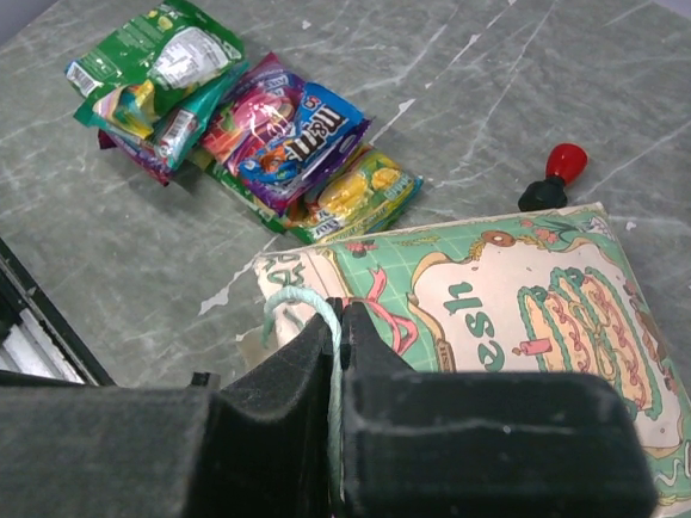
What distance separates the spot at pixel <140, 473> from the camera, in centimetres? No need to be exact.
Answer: 3 centimetres
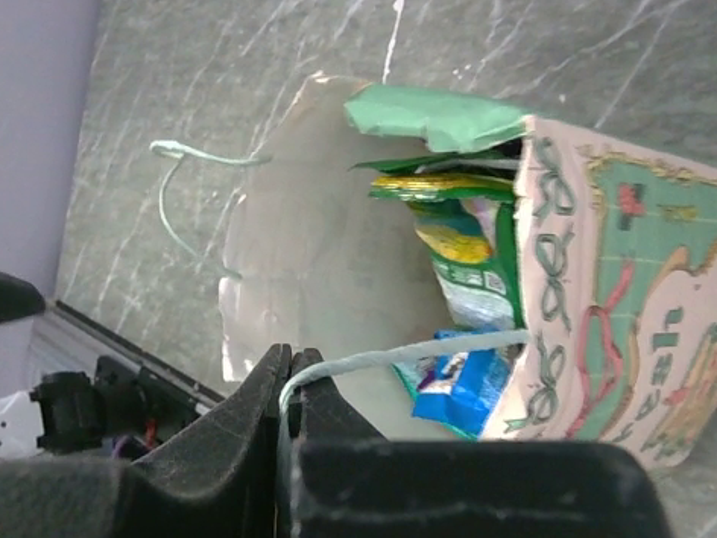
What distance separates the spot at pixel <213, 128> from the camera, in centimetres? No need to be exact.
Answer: 67 centimetres
